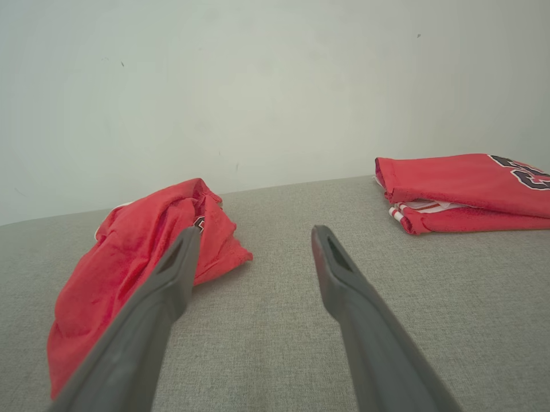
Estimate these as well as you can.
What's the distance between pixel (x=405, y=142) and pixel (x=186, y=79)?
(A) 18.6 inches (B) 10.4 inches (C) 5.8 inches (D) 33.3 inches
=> (A)
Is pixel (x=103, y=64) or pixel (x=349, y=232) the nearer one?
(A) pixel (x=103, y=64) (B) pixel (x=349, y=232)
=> (B)
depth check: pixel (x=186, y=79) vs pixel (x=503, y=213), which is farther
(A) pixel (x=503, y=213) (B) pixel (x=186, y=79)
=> (B)
